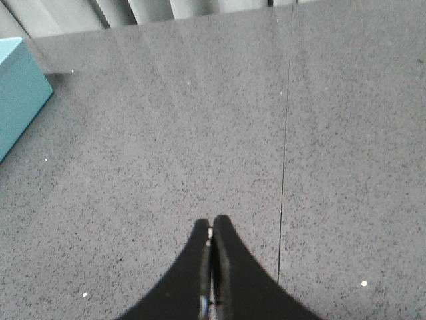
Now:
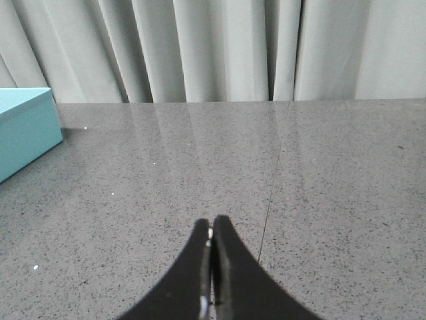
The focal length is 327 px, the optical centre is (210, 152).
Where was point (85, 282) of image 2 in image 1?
[121, 259]
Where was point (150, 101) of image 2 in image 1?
[134, 23]
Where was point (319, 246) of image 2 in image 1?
[338, 198]
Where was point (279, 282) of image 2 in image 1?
[303, 244]
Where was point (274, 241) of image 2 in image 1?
[293, 197]
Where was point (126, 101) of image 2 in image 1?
[107, 26]
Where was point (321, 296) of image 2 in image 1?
[344, 254]
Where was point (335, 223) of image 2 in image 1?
[353, 169]
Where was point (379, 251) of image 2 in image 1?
[399, 198]
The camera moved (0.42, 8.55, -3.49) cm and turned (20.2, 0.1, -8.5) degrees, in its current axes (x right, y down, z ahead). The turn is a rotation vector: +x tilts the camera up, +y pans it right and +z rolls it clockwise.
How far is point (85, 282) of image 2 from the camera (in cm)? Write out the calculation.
In image 1: (121, 259)
Lens distortion: small
With the camera's turn undone = (121, 259) rotated by (-20.2, -0.1, 8.5) degrees = (75, 391)
Parallax in y = 391 - 282 = 109 px
Pixels from centre = 391 - 152 = 239 px
Depth = (focal length * move down - pixels from centre * move ahead) / parallax = (327 * 8.55 - 239 * (-3.49)) / 109 = (2795.85 - (-834.11)) / 109 = 3629.96 / 109 = 33.3 cm
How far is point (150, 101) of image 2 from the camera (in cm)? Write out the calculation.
In image 1: (134, 23)
Lens distortion: small
With the camera's turn undone = (134, 23) rotated by (-20.2, -0.1, 8.5) degrees = (149, 135)
Parallax in y = 135 - 101 = 34 px
Pixels from centre = 135 - 152 = -17 px
Depth = (focal length * move down - pixels from centre * move ahead) / parallax = (327 * 8.55 - (-17) * (-3.49)) / 34 = (2795.85 - 59.33) / 34 = 2736.52 / 34 = 80.5 cm
